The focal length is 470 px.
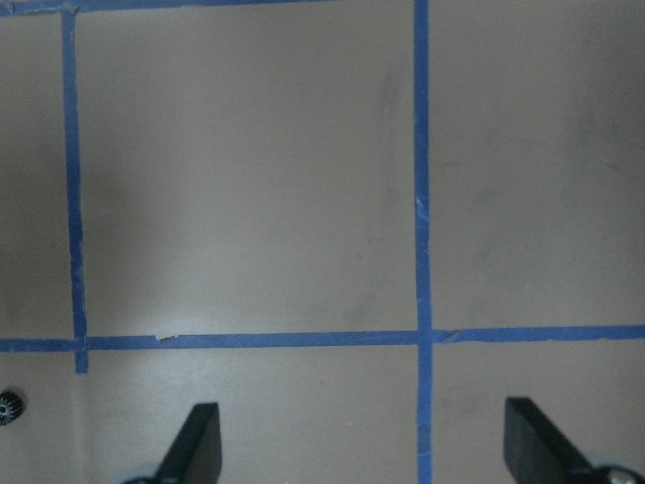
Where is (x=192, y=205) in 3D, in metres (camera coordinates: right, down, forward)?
(-0.093, -0.026, 0.330)

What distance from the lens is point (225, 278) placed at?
0.333 meters

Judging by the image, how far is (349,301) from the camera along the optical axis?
1.085 feet

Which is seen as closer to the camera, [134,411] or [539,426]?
[539,426]

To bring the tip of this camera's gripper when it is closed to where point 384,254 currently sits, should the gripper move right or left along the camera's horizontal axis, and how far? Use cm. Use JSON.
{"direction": "right", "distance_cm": 3.0}

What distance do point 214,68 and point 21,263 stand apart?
0.645 ft

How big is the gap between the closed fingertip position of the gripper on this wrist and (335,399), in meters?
0.184

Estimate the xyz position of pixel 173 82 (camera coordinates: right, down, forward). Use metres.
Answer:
(-0.105, -0.111, 0.326)

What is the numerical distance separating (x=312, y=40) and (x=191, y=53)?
84 mm

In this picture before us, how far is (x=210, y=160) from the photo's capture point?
0.328 metres

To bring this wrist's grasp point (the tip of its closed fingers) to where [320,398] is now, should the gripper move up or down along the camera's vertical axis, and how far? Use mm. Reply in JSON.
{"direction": "down", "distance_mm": 55}

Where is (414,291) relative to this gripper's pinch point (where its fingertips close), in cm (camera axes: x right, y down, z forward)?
(5.1, -2.3, 16.9)

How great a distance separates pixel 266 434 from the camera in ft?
1.110

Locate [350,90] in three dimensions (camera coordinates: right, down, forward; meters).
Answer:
(0.018, -0.104, 0.322)

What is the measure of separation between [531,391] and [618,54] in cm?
23.9

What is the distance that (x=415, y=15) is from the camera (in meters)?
0.318

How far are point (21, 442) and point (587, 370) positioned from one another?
1.355 feet

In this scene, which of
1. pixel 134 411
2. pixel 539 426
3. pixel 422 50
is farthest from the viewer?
pixel 134 411

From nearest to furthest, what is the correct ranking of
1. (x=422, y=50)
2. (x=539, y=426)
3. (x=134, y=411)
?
1. (x=539, y=426)
2. (x=422, y=50)
3. (x=134, y=411)

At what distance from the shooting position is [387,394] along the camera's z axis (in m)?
0.334

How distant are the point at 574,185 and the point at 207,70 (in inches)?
10.45

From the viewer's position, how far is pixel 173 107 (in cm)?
32.7

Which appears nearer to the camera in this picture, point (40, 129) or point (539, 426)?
point (539, 426)

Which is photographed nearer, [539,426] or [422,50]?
[539,426]

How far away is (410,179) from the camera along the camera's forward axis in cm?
32.5

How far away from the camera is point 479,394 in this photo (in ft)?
1.090

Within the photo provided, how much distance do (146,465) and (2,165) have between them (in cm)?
24.0
